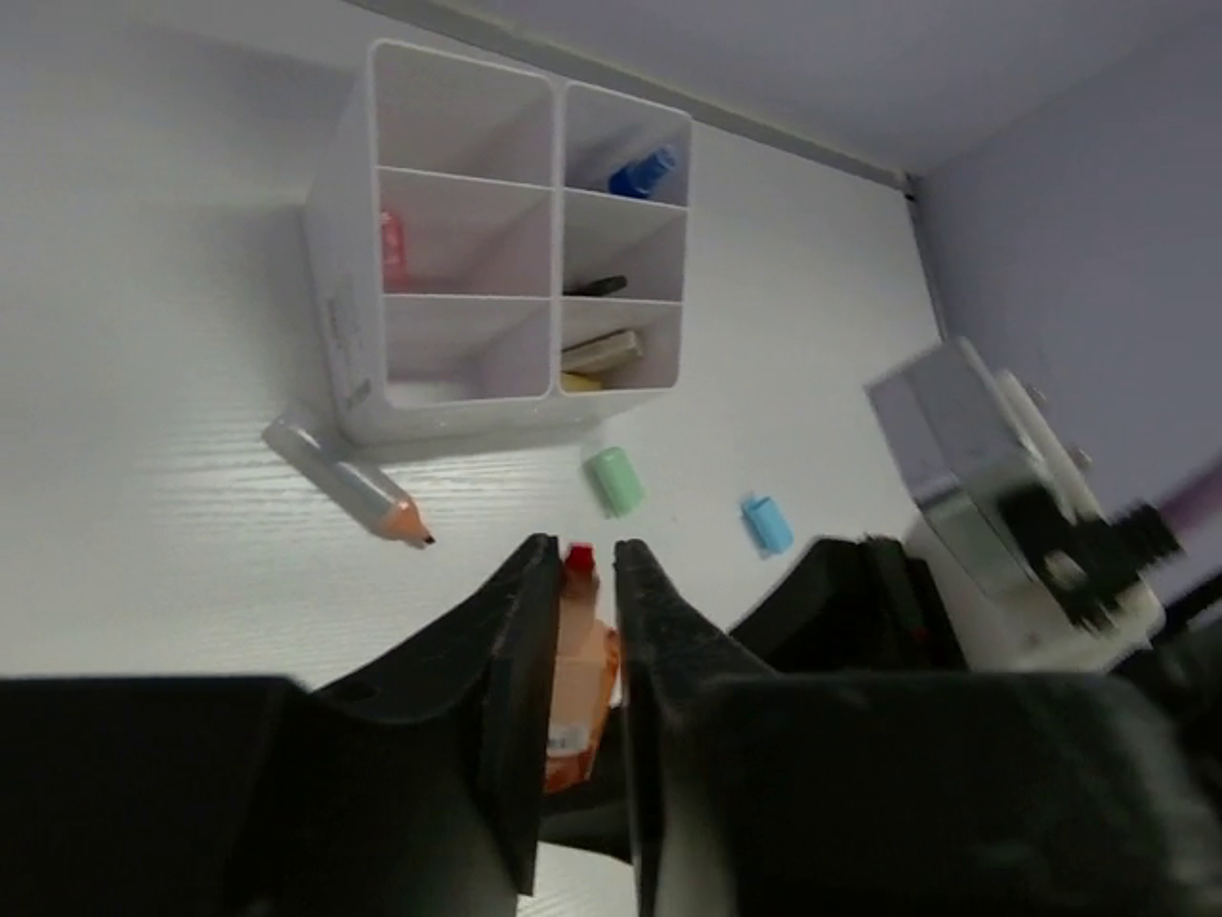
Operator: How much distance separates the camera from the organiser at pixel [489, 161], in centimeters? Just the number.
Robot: 40.3
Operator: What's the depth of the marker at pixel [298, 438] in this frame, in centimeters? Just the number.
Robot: 38.2
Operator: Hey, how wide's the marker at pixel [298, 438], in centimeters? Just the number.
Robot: 2.5
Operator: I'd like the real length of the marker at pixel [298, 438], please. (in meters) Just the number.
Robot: 0.099
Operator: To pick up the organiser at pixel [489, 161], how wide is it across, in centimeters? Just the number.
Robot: 21.1
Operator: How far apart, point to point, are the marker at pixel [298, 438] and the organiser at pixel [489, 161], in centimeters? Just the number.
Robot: 17.9
